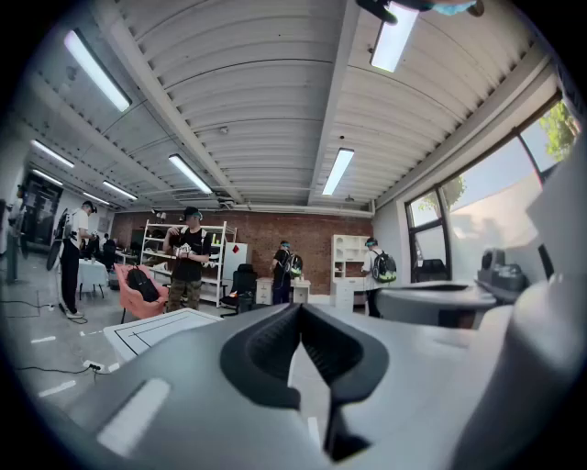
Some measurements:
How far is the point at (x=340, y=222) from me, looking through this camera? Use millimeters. Approx. 3641 mm.
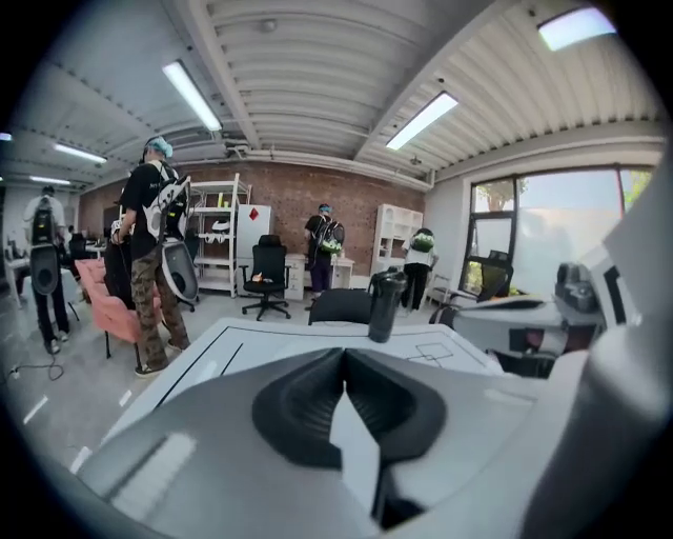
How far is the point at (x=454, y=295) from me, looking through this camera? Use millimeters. Approx. 1529 mm.
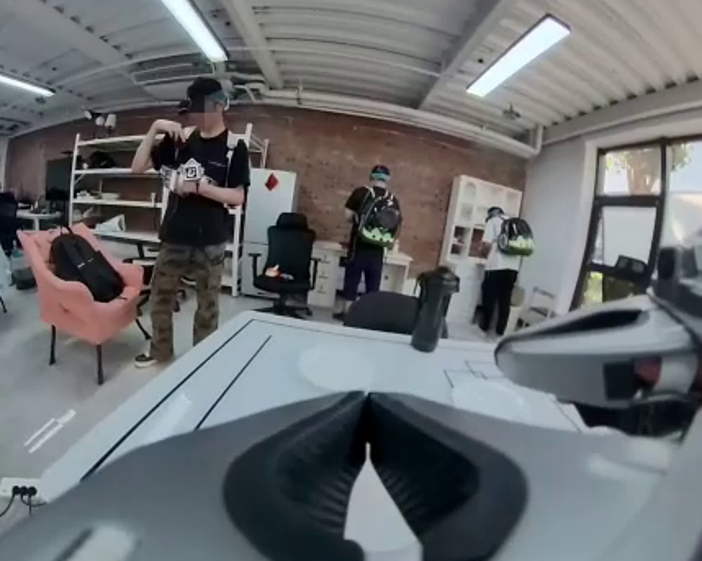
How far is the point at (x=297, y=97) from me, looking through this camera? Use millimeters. Approx. 2406 mm.
